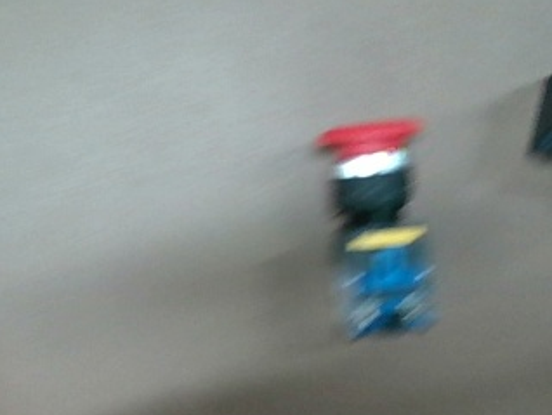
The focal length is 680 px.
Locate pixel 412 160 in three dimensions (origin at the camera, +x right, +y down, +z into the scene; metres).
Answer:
(0.055, -0.018, 0.276)

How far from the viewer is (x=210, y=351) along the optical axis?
27.0 cm

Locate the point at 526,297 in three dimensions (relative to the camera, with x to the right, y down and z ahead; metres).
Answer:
(0.105, 0.038, 0.283)

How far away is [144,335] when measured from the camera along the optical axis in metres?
0.27

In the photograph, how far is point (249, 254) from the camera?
0.889ft

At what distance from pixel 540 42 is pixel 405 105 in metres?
0.06

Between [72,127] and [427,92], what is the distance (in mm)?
141

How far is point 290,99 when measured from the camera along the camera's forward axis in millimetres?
271

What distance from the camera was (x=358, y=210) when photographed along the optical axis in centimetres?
24.8

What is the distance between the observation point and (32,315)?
26.3 cm

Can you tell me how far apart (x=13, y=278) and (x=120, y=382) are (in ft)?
0.20

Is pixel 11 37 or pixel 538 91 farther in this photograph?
pixel 538 91

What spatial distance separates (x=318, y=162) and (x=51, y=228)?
10.9 centimetres

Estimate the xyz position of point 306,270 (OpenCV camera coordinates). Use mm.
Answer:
(12, 26, 273)

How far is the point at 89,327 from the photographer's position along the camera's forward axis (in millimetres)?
265

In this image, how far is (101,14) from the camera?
0.26 meters

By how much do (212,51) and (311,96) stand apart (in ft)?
0.14

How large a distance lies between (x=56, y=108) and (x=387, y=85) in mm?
130

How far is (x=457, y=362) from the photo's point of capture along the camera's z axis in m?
0.28
